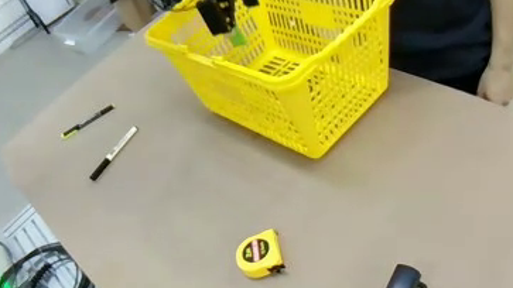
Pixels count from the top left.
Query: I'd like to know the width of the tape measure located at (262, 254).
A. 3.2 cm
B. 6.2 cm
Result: B. 6.2 cm
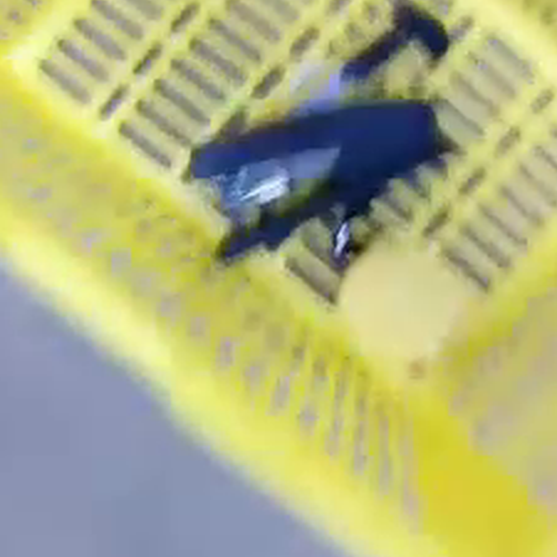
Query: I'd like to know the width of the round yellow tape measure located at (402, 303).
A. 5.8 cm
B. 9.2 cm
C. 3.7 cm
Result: A. 5.8 cm
